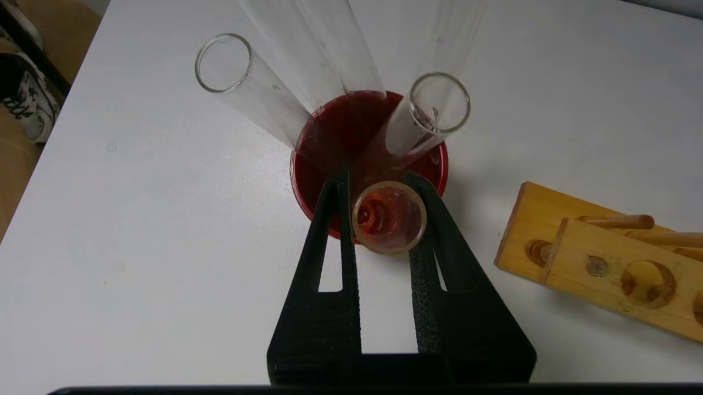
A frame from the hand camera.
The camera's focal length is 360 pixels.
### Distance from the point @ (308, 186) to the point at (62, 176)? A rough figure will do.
~10 in

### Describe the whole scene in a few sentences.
Seen from above, a black two-fingered gripper reaches in from the bottom edge and holds a clear tube by a round red container. Other clear tubes lean outward from the container. A wooden rack with round holes sits to the right, and part of a shoe is visible on the floor at the upper left.

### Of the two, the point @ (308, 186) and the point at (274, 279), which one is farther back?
the point at (274, 279)

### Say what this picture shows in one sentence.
A black gripper is holding a clear tube over a red container with several other clear tubes standing in it.

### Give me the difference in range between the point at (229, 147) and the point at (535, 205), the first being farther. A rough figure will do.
~2 in

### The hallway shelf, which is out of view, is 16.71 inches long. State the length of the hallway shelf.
The hallway shelf is 16.71 inches long.

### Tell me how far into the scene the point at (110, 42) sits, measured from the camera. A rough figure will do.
~13 in

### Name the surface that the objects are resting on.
They are resting on a white tabletop.

